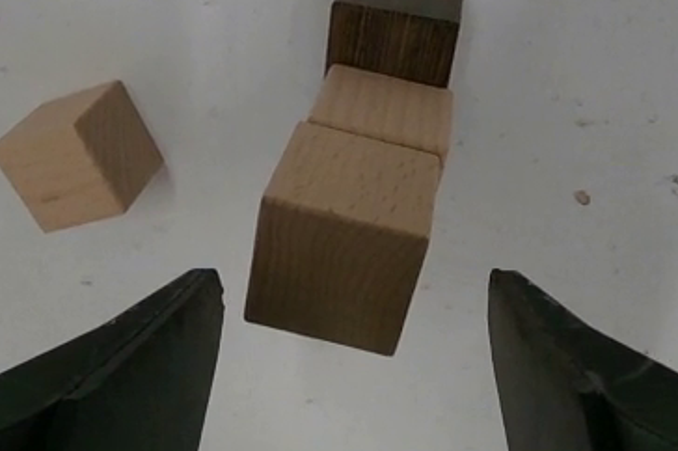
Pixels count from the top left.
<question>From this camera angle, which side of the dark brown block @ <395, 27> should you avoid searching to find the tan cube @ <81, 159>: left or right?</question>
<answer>right</answer>
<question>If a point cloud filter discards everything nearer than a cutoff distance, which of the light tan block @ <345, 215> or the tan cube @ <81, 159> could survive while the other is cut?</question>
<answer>the tan cube</answer>
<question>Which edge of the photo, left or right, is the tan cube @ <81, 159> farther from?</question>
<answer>right</answer>
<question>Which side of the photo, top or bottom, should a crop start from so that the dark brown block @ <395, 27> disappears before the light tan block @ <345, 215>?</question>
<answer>top</answer>
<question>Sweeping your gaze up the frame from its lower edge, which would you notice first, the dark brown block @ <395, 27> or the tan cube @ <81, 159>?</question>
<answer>the tan cube</answer>
